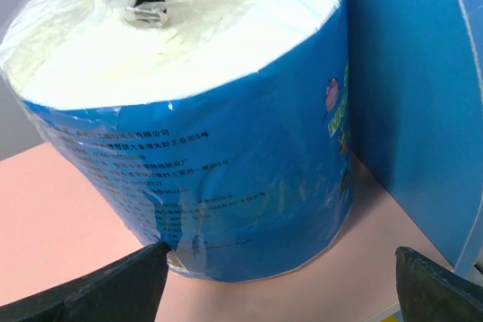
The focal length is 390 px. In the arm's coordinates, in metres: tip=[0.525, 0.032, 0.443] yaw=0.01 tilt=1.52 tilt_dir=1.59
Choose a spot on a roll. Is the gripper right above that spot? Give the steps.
Roll: at (178, 86)
Where the gripper would land: (278, 254)
Offset right in the image ≈ -0.007 m
Offset up in the image ≈ 0.003 m
Image right, in the arm's axes = (cos(yaw), sin(yaw)) = (cos(0.01), sin(0.01)) = (1.000, 0.010)
Image up, in the arm's axes = (-sin(yaw), cos(yaw)) = (-0.010, 1.000)
Move = offset right × image right + offset up × image up = -0.007 × (1.000, 0.010) + 0.003 × (-0.010, 1.000) = (-0.007, 0.003) m
Target = tip + move = (0.525, 0.032) + (-0.007, 0.003) = (0.518, 0.035) m
Distance to move = √((-0.007)² + 0.003²) = 0.008 m
Lined up (within 0.02 m)? 0.008 < 0.02, so yes
